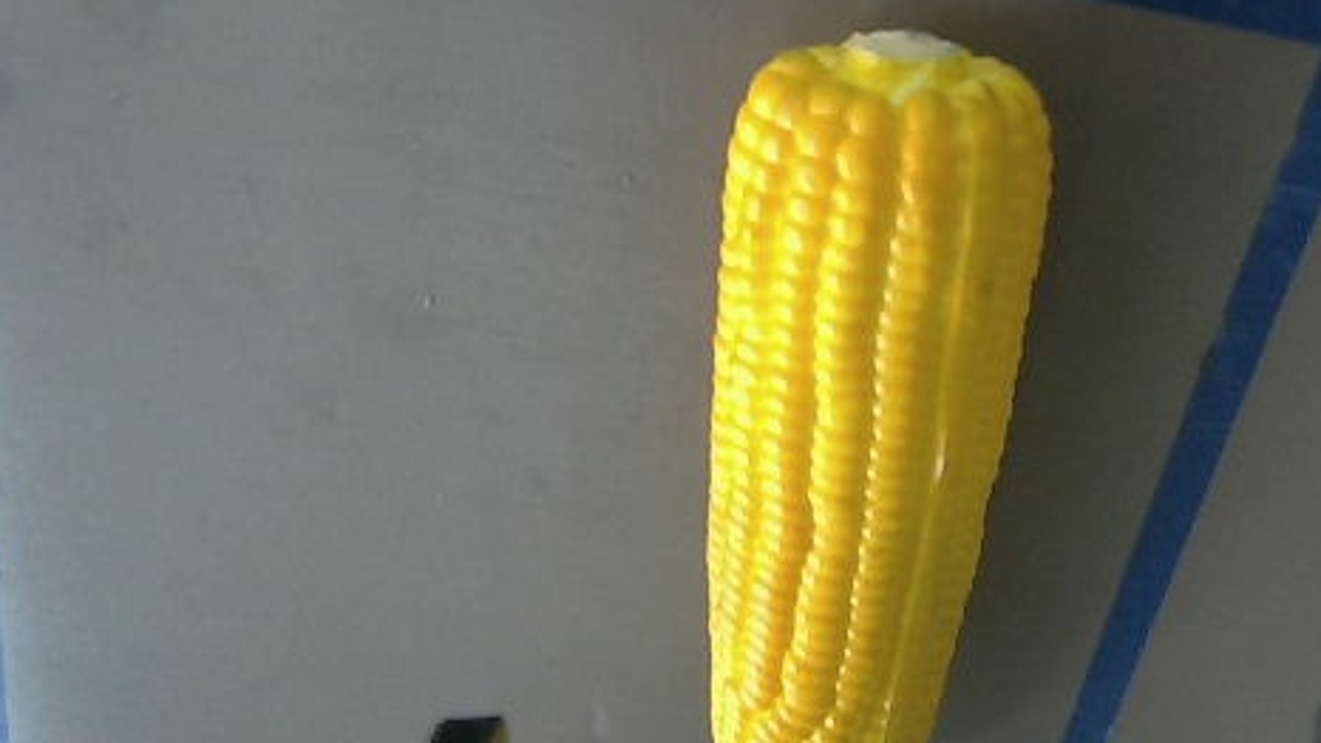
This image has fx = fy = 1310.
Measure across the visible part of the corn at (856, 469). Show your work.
Real span: about 4.6 cm
Edges: (712, 450), (987, 487)
Span in pixels = sqrt((987 - 712)^2 + (487 - 450)^2) = 277 px
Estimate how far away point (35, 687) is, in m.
0.29
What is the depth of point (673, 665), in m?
0.28
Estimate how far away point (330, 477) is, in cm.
26.3
